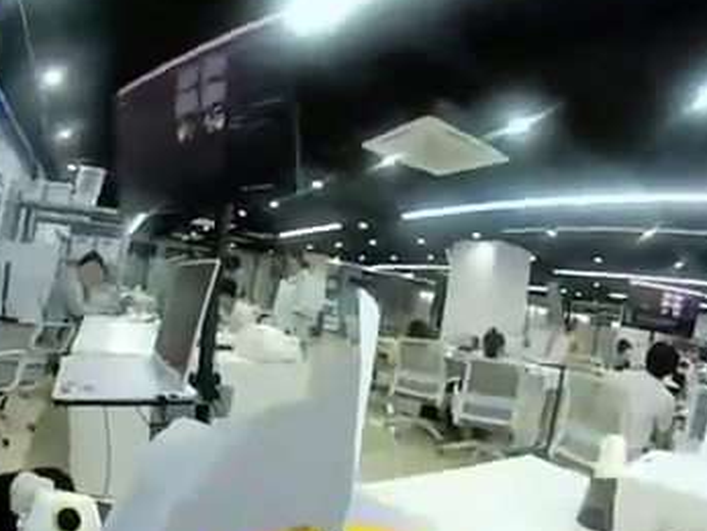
[request] quick check: the monitor near (182,321) or the surface at (144,19) closer to cam? Reply in plain English.
[reply] the monitor near (182,321)
[request] Range to the surface at (334,109)? Reply in plain English.
[reply] Estimated at 344 cm.
[request] closer one? the surface at (319,260) / the surface at (440,354)
Reply in plain English.
[reply] The surface at (440,354) is the nearer one.
[request] Check: the surface at (409,344) nearer than 900 cm to camera?
[reply] yep
